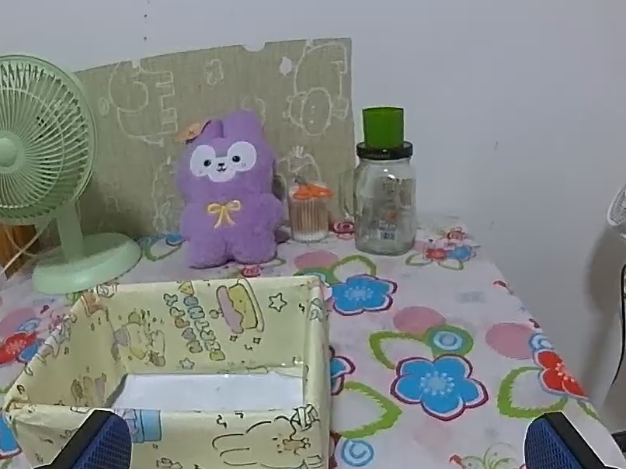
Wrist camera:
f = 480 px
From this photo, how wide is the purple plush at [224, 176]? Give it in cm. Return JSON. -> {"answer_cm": 12.4}
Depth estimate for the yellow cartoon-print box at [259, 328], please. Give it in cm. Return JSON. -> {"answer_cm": 37.1}
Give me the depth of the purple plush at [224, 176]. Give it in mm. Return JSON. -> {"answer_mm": 600}
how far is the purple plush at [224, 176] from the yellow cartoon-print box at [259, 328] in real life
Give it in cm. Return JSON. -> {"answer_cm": 29.6}
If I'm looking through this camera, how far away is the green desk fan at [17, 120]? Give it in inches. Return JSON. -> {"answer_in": 17.0}
